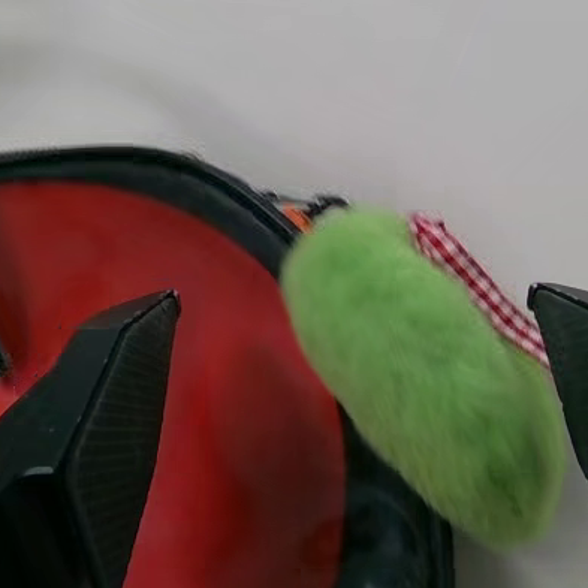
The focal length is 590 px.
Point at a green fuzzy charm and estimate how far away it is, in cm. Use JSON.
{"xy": [458, 410], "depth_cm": 9.6}
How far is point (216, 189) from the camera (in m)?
0.141
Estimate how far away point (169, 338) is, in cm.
9.7
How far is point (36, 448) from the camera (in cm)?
6.2
